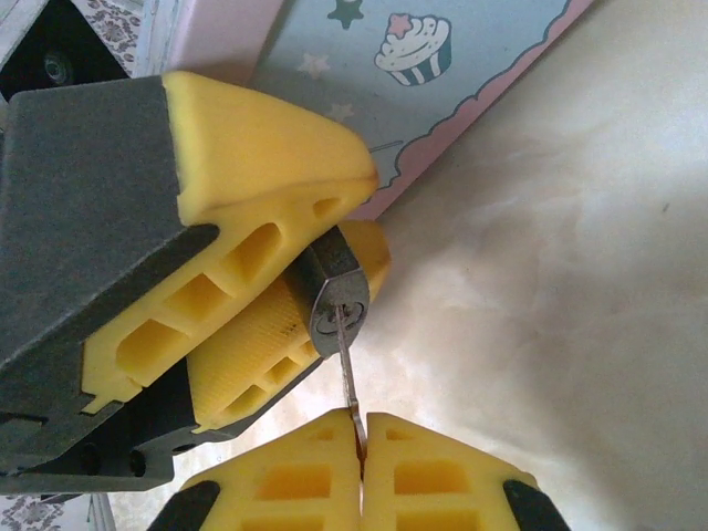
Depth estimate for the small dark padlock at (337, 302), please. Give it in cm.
Its depth is about 9.7 centimeters.
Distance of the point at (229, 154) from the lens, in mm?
Roughly 75 millimeters.
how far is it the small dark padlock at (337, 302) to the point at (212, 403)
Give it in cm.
I'd say 3.6 centimeters.
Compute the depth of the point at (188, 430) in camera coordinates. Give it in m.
Looks like 0.100 meters.
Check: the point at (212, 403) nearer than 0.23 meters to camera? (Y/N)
Y.
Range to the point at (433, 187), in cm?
Roughly 13.9 centimeters.
